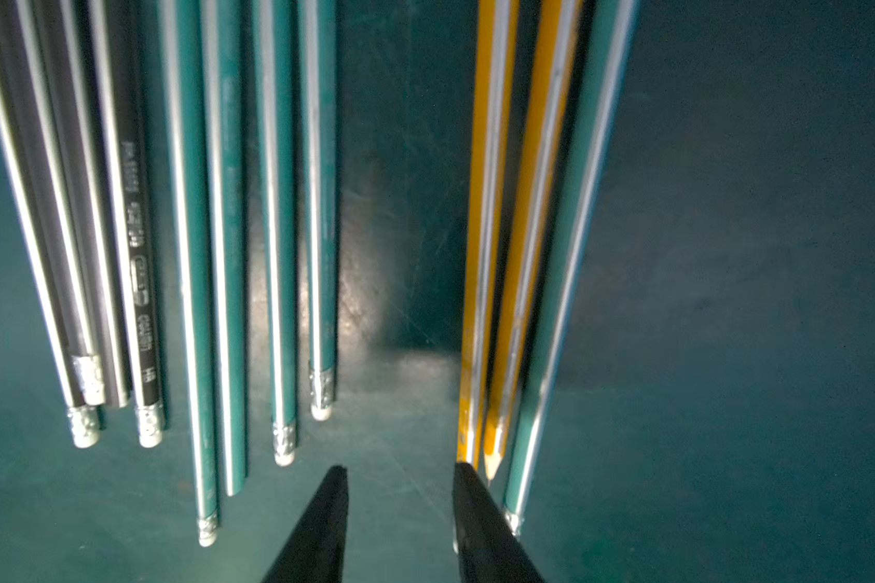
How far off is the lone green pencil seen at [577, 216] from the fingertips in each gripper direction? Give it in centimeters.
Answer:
right: 3.9; up: 6.7; forward: 2.1
